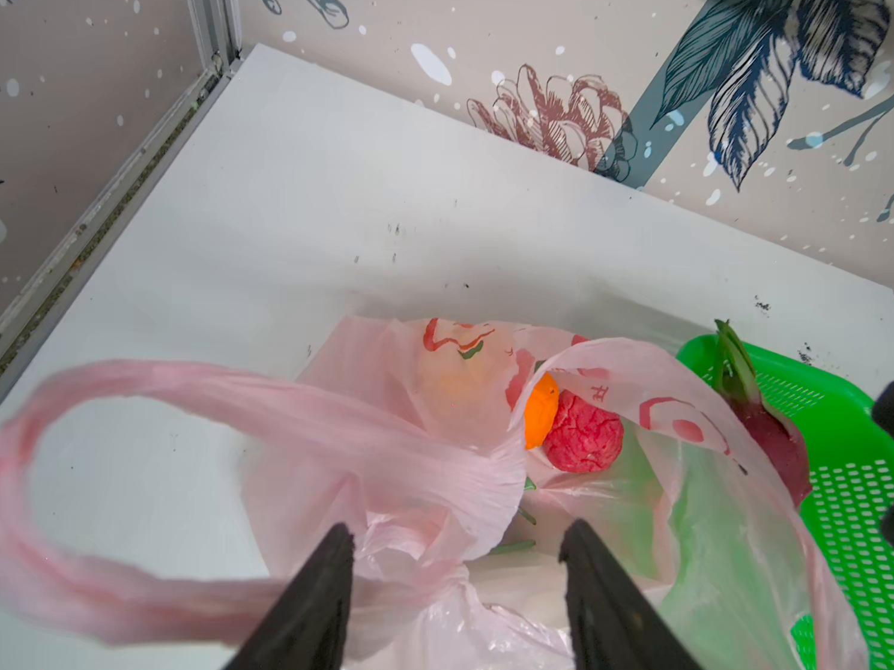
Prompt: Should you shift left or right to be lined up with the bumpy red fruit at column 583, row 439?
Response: Right.

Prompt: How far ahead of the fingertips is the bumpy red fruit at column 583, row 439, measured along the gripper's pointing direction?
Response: 201mm.

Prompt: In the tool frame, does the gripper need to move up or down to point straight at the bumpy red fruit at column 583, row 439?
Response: Down.

